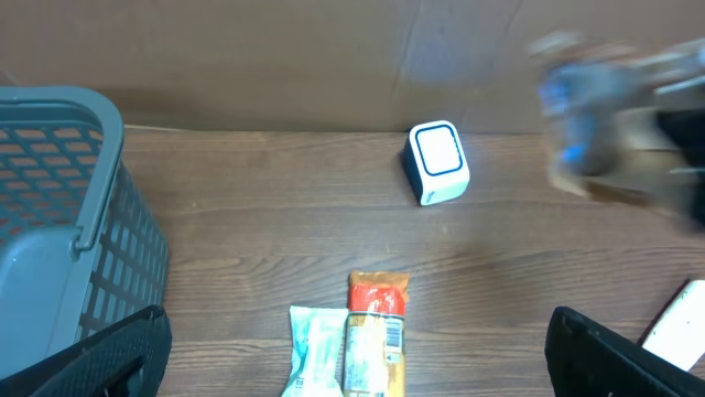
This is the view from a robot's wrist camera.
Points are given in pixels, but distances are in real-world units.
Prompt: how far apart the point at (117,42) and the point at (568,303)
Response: about 81.5 cm

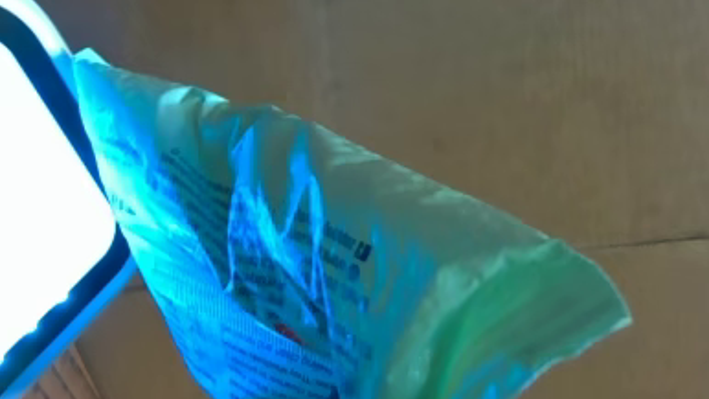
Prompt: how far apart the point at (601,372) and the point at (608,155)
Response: about 9.5 cm

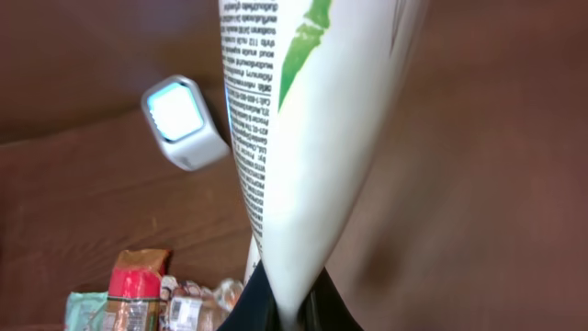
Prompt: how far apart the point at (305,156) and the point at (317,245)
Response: about 2.2 cm

